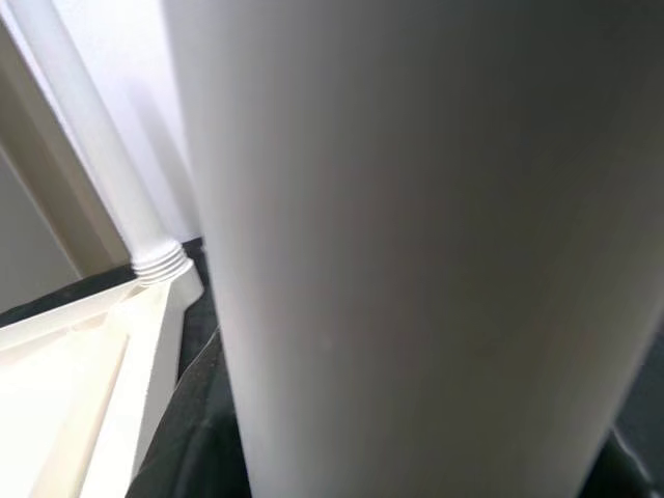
Input: Please report the distance between the lens and the spot at x=475, y=319. No need to be exact.
Output: About 0.05 m
Input: The spot at x=222, y=87 from the spot at x=475, y=319, distance? No need to be exact.
Output: About 0.04 m
Input: What is the depth value of the spot at x=85, y=300? No need to be exact.
Output: About 0.40 m
